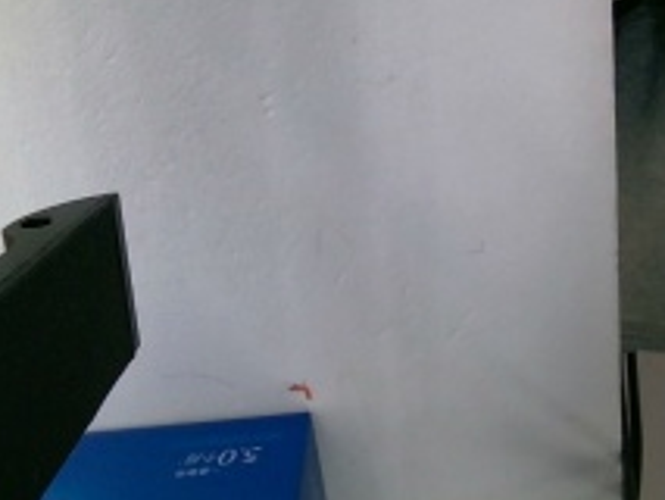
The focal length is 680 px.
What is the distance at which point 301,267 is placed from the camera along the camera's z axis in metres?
0.296

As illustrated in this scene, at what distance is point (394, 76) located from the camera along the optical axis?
0.266 meters

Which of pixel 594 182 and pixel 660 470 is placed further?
pixel 660 470

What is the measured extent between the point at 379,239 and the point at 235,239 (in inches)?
2.40

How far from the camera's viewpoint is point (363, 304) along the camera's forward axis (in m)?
0.301

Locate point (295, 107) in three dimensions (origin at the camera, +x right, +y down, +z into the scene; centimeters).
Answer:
(-1.4, -5.7, 27.3)

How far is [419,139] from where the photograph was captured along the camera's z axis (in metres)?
0.274

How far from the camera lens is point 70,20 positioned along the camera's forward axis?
26.6cm

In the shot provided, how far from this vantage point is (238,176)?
0.284 m

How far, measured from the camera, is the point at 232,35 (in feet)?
0.868

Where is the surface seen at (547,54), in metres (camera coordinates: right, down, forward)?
(0.086, -0.078, 0.260)

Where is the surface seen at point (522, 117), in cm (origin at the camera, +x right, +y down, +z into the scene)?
(7.8, -5.4, 26.9)

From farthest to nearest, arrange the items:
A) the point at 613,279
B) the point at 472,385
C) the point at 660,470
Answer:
the point at 660,470 > the point at 472,385 > the point at 613,279

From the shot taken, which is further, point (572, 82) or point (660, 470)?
point (660, 470)

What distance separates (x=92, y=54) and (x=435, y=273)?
0.166 meters

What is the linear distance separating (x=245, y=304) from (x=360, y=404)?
0.071 m

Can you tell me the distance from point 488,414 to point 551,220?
3.83 inches

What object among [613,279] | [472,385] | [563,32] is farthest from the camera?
[472,385]

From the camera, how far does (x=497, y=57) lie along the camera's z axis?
261 mm

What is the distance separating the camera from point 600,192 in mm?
278

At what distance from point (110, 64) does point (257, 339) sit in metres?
0.131

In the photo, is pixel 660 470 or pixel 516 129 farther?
pixel 660 470
